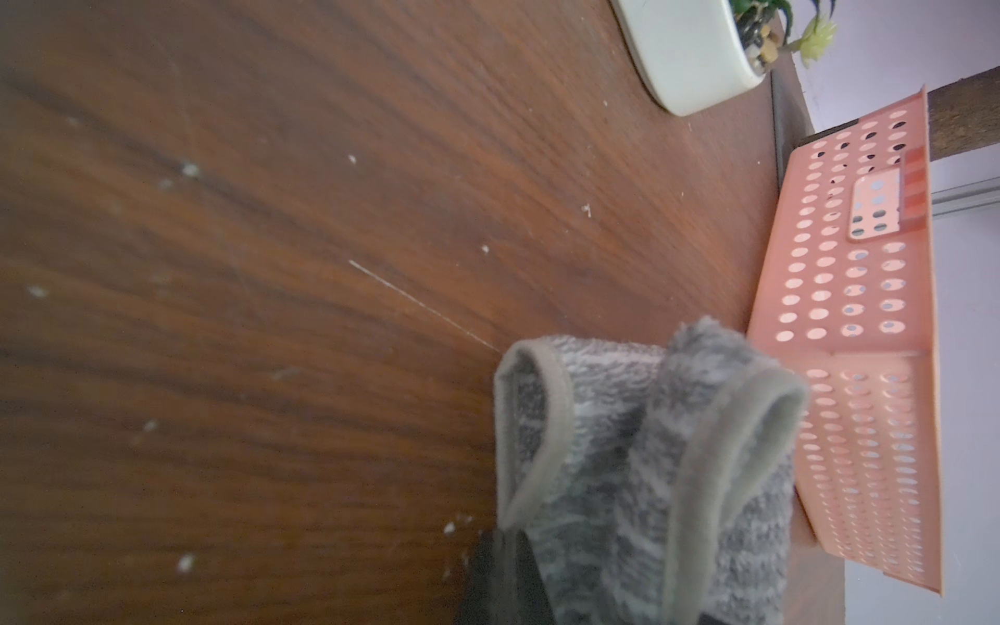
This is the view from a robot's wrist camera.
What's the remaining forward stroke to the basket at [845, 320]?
11.7 centimeters
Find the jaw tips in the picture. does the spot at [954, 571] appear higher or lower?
lower
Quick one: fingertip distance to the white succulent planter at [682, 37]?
18.9 centimeters
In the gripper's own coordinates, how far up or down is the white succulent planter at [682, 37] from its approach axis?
up by 12.6 centimeters
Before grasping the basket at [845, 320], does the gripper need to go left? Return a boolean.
false
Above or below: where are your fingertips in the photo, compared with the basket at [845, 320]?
below
